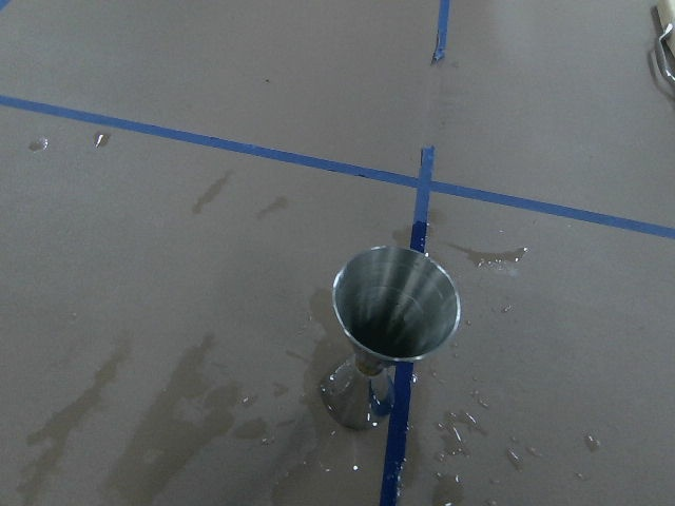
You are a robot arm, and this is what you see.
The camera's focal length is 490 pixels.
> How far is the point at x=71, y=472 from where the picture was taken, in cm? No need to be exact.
Estimated at 25 cm.
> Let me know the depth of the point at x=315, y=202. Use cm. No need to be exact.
Estimated at 35 cm.
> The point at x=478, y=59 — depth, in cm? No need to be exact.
I'd estimate 46 cm.
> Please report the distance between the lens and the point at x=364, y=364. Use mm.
I'd estimate 209 mm.
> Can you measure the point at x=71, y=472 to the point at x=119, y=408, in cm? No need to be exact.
Somewhere around 4 cm.
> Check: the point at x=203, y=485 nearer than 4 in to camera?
no
